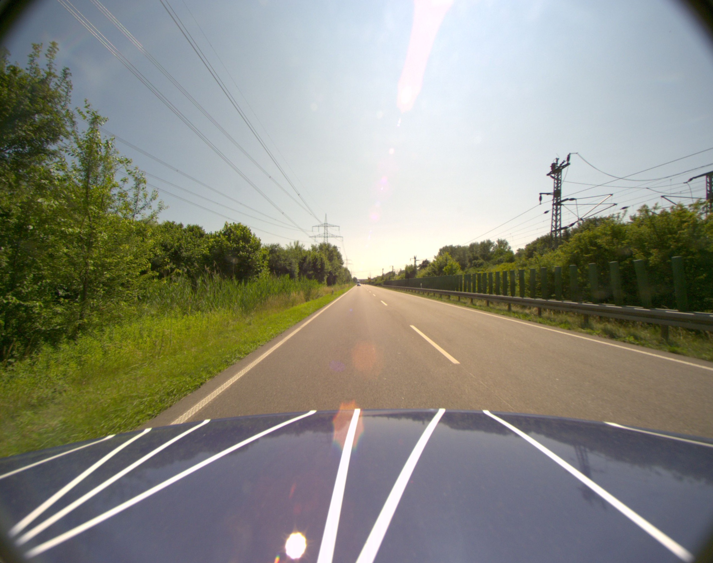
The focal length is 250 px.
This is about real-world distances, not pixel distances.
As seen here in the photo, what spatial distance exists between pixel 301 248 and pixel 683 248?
38665mm

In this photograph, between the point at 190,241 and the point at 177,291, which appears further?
the point at 190,241

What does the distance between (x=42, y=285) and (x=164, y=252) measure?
50.6 ft

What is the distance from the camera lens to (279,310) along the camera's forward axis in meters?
13.9

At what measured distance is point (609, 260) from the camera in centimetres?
992

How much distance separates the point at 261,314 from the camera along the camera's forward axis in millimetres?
12394

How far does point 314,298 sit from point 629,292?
19977mm

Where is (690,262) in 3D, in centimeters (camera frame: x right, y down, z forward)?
(985, -63, 742)

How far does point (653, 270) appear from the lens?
8372mm

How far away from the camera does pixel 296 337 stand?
777cm

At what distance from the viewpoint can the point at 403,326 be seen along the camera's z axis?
923 cm

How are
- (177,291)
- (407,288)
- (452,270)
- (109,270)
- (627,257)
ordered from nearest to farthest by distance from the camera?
(109,270) → (627,257) → (177,291) → (452,270) → (407,288)

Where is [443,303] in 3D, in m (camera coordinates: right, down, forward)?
(6.04, 1.38, 17.66)

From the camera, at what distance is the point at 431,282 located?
24.7 m

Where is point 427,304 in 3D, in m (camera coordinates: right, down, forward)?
(4.79, 1.40, 17.35)

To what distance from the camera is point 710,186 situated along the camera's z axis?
68.3 ft

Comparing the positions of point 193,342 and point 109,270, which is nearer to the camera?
point 193,342

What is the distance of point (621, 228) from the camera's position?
31.9 feet

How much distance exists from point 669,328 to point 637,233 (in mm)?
5693

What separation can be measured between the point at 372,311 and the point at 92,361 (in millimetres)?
10896

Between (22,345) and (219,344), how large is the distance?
4.01 metres

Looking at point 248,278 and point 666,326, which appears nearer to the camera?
point 666,326

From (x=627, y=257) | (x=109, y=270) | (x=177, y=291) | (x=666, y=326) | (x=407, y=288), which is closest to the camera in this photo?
(x=666, y=326)
